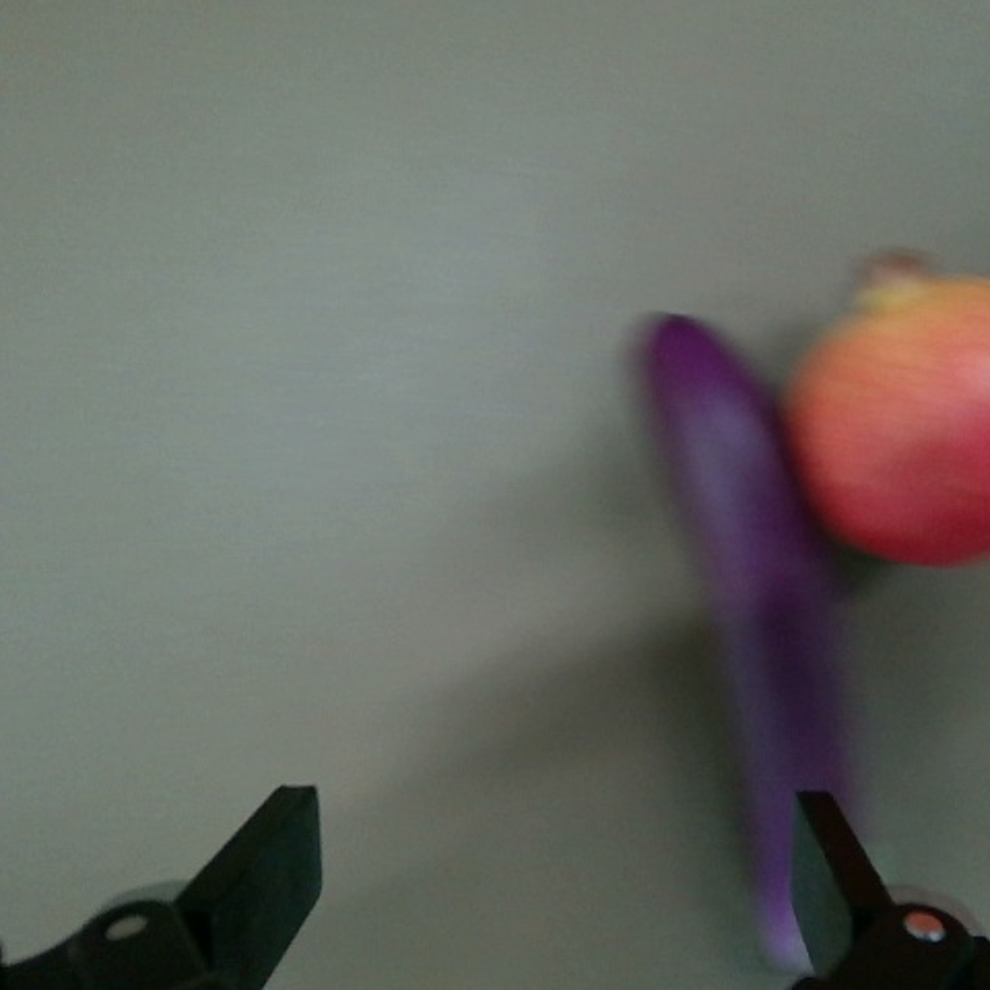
As a shutter curtain closes across the frame starting from the right, which is hidden last, the red fruit at [943, 413] or the eggplant?
the eggplant
If a cover slid in from the right edge of the image, would the red fruit at [943, 413] be hidden after or before the eggplant?
before
